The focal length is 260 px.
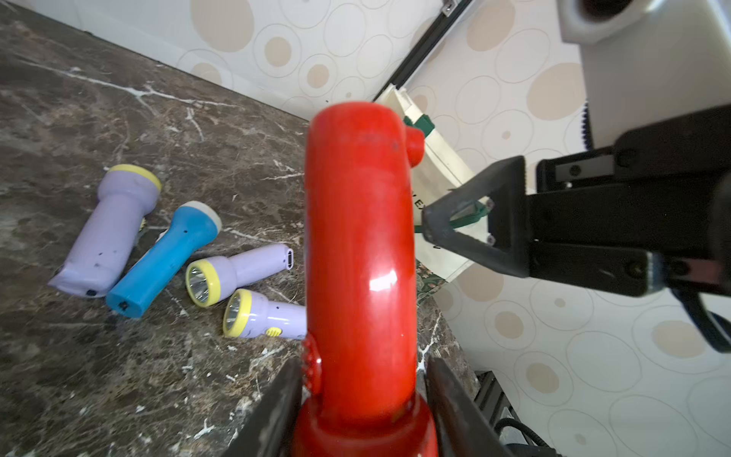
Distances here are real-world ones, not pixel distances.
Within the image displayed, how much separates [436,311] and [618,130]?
0.518m

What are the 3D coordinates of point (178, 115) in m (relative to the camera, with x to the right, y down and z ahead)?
(-0.285, -0.164, 0.397)

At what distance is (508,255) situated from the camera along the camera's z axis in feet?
0.471

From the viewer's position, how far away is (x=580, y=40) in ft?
0.394

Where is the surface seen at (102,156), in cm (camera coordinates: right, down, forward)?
(-29.4, -7.6, 29.0)

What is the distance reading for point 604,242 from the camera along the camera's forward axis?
0.409ft

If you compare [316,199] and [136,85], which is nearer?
[316,199]

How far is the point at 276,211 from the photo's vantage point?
0.424m

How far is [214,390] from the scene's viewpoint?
243 millimetres

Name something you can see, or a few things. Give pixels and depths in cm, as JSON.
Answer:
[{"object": "red flashlight", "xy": [358, 237], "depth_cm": 6.8}]

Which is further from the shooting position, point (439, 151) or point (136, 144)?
point (439, 151)

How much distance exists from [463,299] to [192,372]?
1.911 ft

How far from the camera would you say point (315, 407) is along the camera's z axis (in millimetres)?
71

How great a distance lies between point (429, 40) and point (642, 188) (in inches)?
27.95

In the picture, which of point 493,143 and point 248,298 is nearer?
point 248,298

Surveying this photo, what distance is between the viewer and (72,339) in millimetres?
201

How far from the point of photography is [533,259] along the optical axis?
0.151m

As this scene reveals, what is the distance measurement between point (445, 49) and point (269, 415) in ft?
2.650
